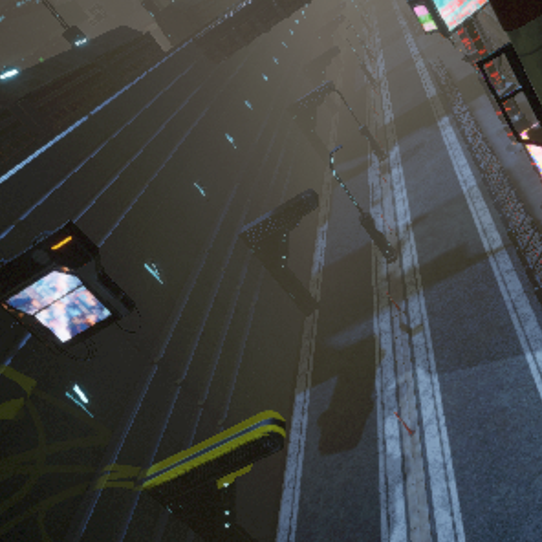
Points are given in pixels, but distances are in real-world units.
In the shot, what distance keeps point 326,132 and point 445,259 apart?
27.1 metres

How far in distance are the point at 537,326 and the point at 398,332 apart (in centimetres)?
549

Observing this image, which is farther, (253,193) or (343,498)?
(253,193)

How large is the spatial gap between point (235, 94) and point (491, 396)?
74.1ft

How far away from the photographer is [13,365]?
13327 mm

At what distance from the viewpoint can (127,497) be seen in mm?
14090

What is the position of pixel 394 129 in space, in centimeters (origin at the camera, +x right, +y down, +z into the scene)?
(854, -975, 3849)

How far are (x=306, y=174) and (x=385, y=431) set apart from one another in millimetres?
22337

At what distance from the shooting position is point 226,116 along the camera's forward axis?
30334 millimetres

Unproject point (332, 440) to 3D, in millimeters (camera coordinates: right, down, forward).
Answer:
(2107, 5364, 19169)

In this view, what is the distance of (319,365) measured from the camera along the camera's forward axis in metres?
22.9

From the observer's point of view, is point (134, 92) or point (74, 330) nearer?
point (74, 330)

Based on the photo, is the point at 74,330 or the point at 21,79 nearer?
the point at 74,330

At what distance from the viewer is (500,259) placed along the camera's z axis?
20.4 meters

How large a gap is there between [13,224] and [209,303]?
704cm

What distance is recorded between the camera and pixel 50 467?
13.2m

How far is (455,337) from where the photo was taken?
1886 cm

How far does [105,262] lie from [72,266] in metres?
4.71

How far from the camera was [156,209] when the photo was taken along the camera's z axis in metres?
20.6

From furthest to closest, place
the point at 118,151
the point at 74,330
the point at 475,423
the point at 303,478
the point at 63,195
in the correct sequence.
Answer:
the point at 118,151
the point at 303,478
the point at 63,195
the point at 475,423
the point at 74,330

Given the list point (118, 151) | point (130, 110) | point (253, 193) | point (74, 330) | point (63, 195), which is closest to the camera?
point (74, 330)

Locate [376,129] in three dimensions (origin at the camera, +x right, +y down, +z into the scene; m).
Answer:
(7.74, -10.34, 41.00)

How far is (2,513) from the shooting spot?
472 inches
